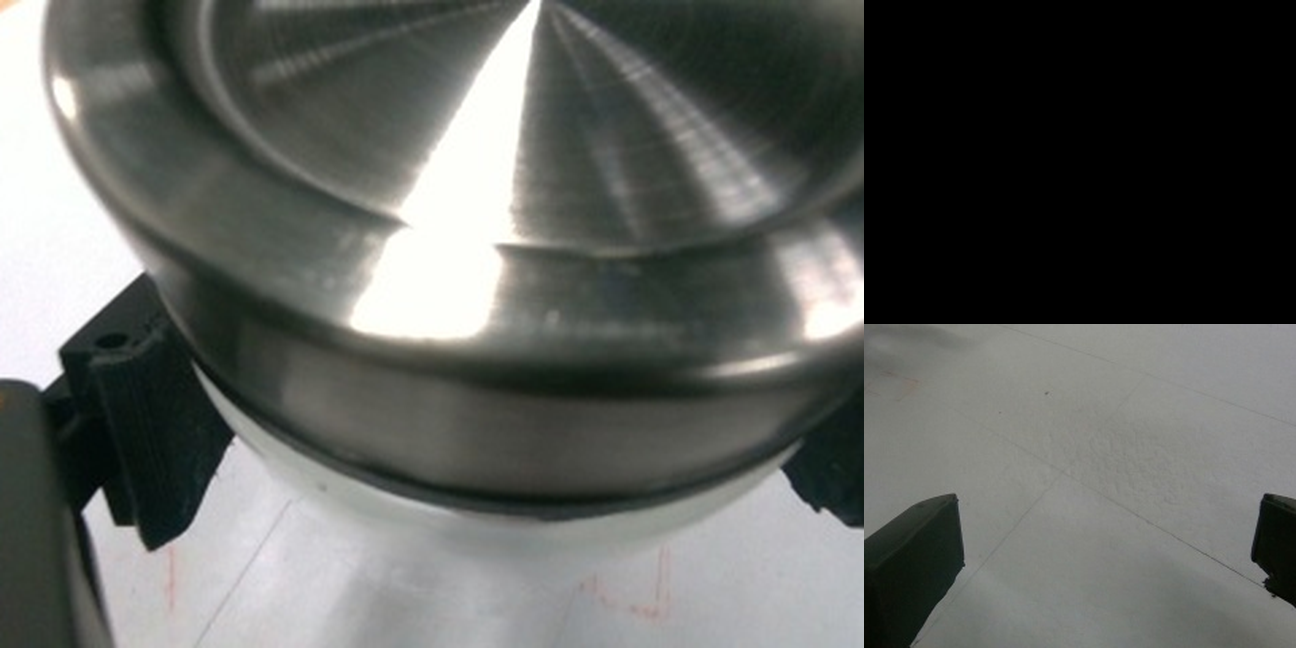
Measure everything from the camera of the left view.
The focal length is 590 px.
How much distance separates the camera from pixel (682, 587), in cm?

17.7 cm.

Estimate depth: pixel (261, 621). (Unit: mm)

172 mm.

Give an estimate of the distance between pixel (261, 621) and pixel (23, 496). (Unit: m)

0.135 m.

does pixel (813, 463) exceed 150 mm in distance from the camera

Nope.

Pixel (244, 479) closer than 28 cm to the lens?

Yep.

